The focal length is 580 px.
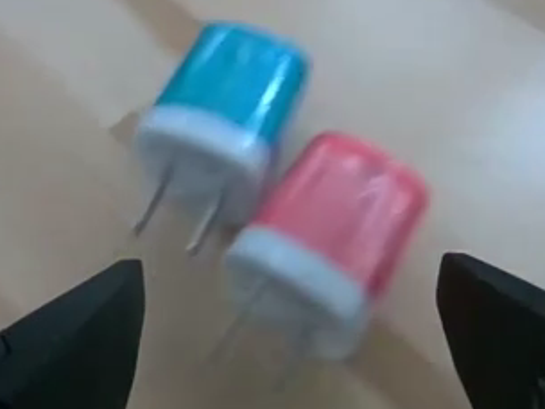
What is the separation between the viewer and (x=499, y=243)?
144 mm

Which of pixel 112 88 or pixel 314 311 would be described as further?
pixel 112 88

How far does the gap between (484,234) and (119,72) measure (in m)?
0.104

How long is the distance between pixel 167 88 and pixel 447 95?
0.270 ft

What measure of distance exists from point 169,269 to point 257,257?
3.4 centimetres

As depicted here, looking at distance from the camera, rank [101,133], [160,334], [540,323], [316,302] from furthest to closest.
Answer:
1. [101,133]
2. [160,334]
3. [316,302]
4. [540,323]

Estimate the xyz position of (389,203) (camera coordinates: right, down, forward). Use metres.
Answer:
(0.022, 0.000, 0.113)

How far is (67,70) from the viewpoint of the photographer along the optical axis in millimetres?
155

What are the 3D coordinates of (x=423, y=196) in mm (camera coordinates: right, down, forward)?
(31, -2, 120)

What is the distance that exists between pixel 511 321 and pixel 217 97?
0.225 ft

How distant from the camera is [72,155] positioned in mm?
143

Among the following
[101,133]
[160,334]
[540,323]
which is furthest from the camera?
[101,133]

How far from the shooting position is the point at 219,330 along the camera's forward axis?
0.127 meters

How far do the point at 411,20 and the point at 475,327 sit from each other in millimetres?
111

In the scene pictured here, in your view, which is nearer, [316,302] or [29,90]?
[316,302]

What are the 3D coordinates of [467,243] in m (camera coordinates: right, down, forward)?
(0.047, 0.009, 0.143)

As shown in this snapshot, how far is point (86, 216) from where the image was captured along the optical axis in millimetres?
136

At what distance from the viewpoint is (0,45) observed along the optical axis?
156 mm

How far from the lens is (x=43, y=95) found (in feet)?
0.493

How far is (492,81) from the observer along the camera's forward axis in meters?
0.168

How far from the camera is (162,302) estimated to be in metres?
0.128

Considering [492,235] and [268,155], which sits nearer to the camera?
[268,155]
